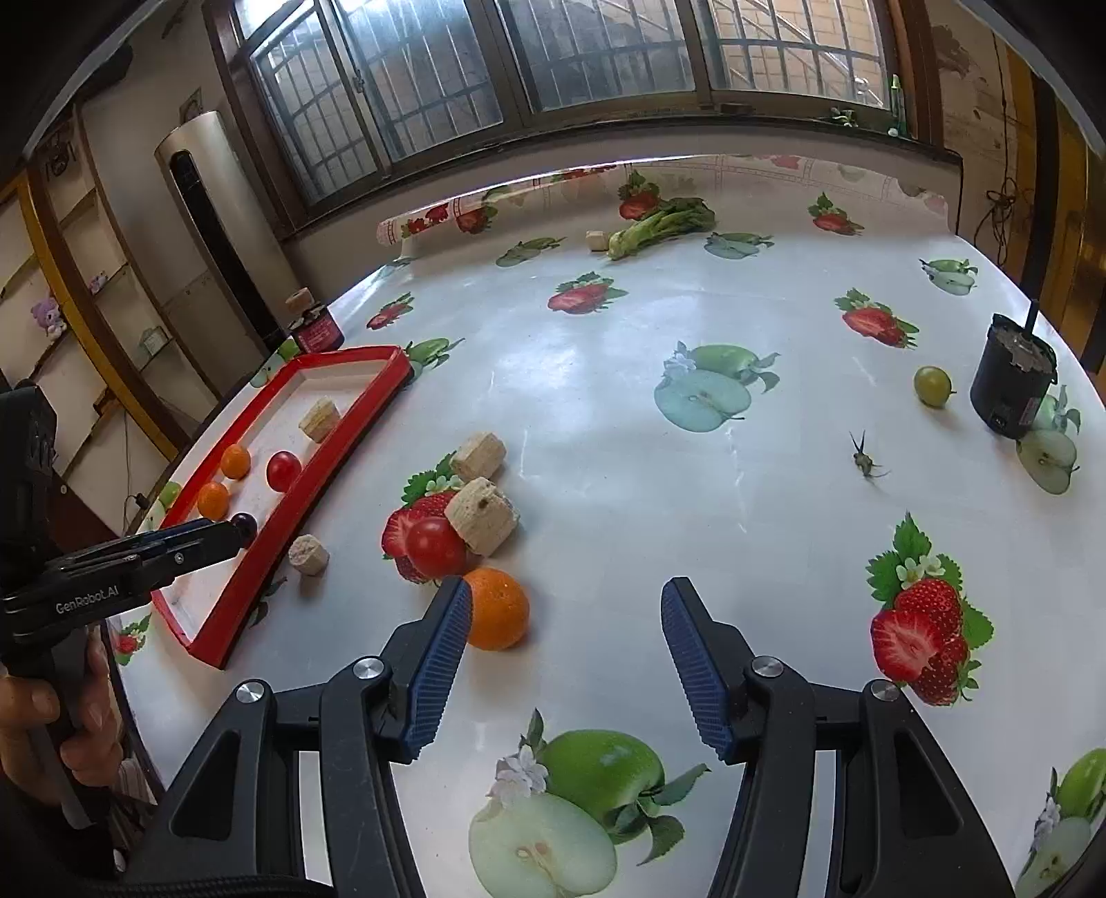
Quick one: depth of the beige corn-cob chunk @ x=482, y=516? Answer in a sentence. -> The range from the camera to the beige corn-cob chunk @ x=482, y=516 is 7.7 in.
the beige corn-cob chunk @ x=482, y=516 how wide
Answer in a sentence. -> The breadth of the beige corn-cob chunk @ x=482, y=516 is about 1.2 in.
Let me know the depth of the red tomato @ x=435, y=550. Answer in a sentence. -> The depth of the red tomato @ x=435, y=550 is 7.7 in.
